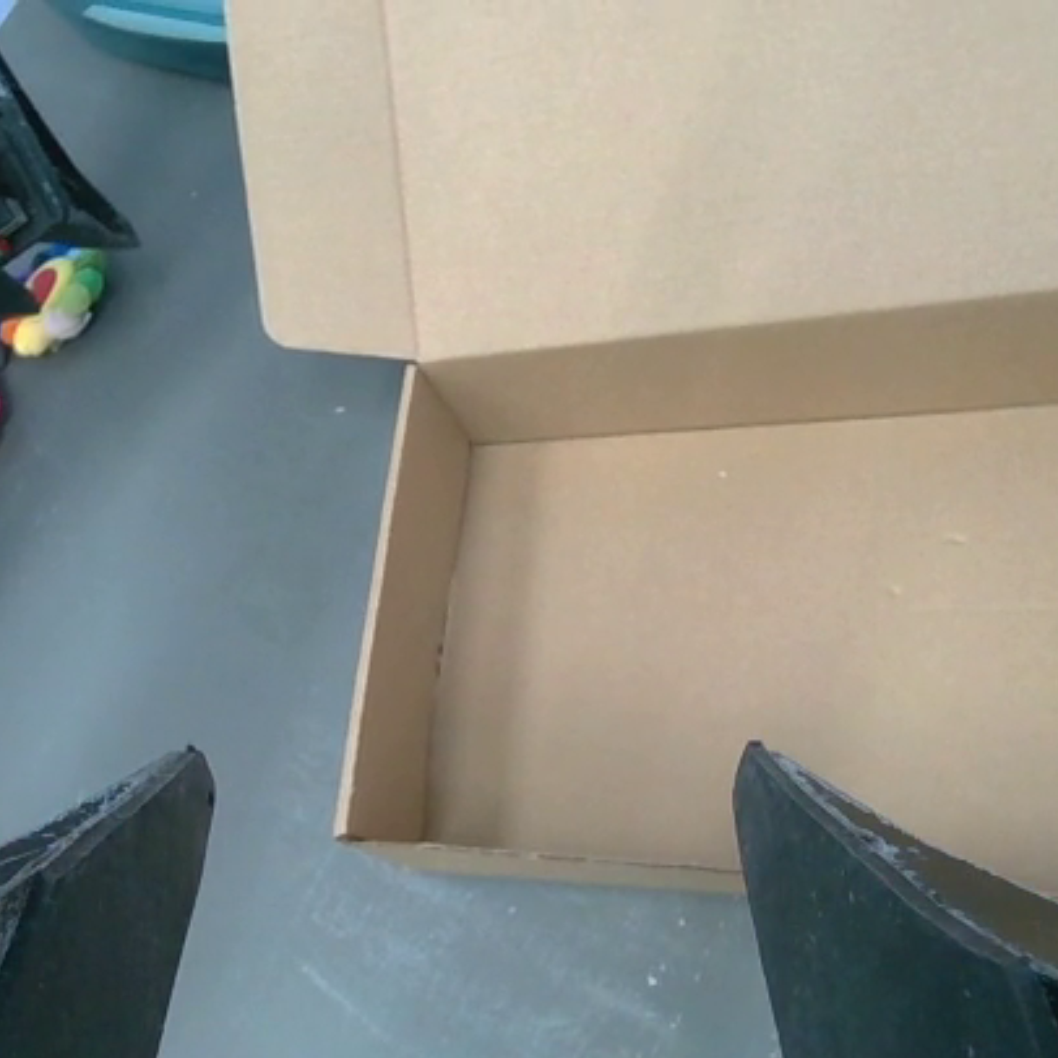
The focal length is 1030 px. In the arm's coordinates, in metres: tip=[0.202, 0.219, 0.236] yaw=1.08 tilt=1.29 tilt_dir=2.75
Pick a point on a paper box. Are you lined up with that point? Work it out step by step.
Paper box: at (819, 423)
Going straight down, the gripper lands at: (691, 941)
Gap right in the image ≈ 0.064 m
Gap up in the image ≈ 0.188 m
Image right, in the arm's axes = (cos(yaw), sin(yaw)) = (cos(1.08), sin(1.08)) = (0.471, 0.882)
Image up, in the arm's axes = (-sin(yaw), cos(yaw)) = (-0.882, 0.471)
Move = gap right × image right + gap up × image up = 0.064 × (0.471, 0.882) + 0.188 × (-0.882, 0.471) = (-0.136, 0.145) m
Target = tip + move = (0.202, 0.219) + (-0.136, 0.145) = (0.066, 0.364) m
Length of the move = √((-0.136)² + 0.145²) = 0.199 m
Lined up (within 0.02 m)? 0.199 ≥ 0.02, so no
